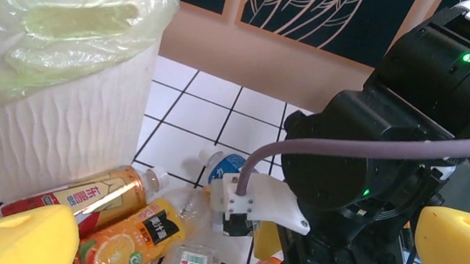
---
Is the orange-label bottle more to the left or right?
left
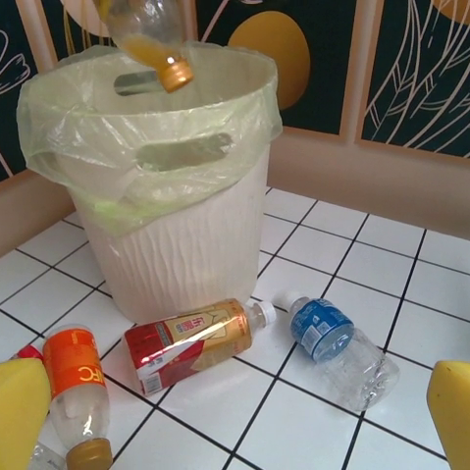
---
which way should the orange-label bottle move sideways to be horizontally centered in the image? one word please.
right
